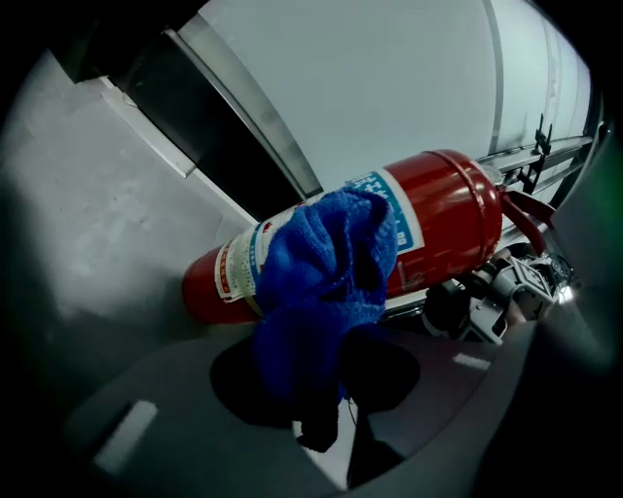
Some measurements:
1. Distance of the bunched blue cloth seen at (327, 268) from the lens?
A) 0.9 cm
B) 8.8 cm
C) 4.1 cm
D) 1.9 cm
B
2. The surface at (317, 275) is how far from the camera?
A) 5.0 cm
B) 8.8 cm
B
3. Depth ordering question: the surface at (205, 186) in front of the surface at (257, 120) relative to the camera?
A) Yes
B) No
B
